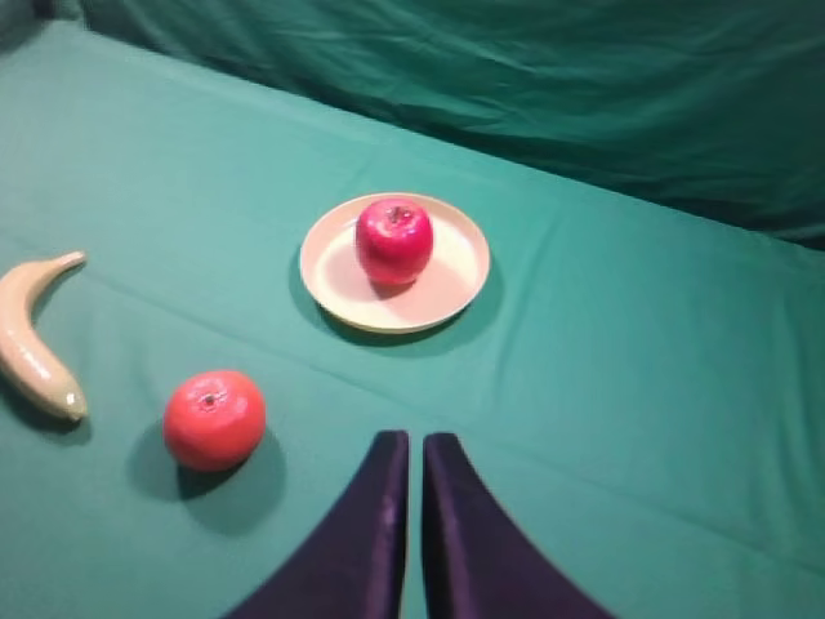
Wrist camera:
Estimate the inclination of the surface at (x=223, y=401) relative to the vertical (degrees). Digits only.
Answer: 77
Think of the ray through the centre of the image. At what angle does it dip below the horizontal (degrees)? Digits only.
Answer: 50
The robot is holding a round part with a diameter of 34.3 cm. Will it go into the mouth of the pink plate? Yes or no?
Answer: no
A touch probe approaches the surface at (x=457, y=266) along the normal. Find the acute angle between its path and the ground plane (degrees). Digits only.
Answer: 81
